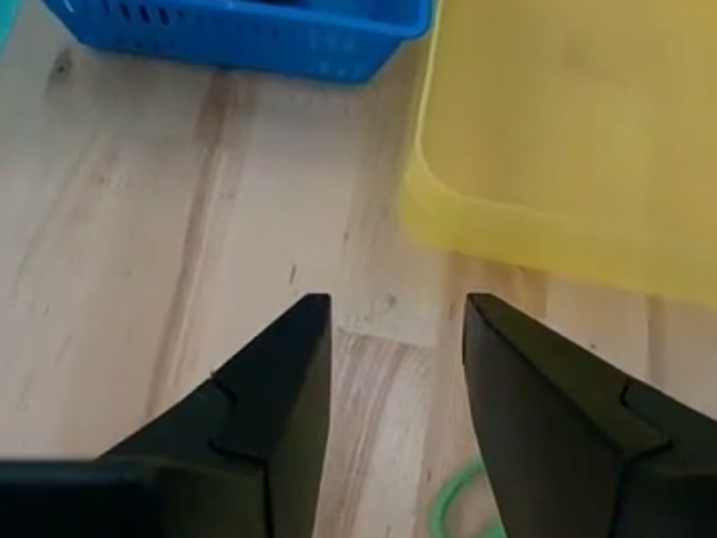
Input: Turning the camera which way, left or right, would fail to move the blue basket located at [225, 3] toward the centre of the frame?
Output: right
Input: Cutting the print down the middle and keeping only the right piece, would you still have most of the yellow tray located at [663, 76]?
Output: yes
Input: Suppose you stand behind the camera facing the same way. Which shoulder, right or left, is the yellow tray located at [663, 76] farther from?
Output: left
